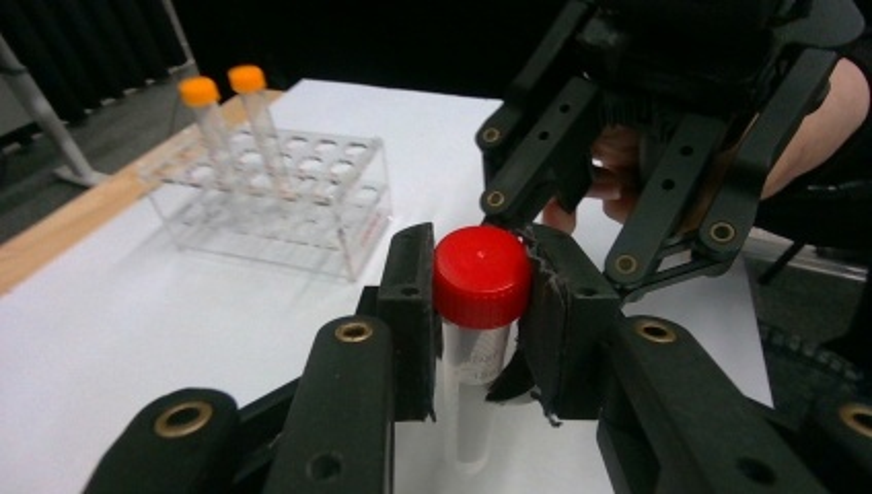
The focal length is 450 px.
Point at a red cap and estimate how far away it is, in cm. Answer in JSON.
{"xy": [482, 262], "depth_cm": 8.7}
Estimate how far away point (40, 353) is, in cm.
28.4
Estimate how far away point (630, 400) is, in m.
0.06
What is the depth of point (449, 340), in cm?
9.5
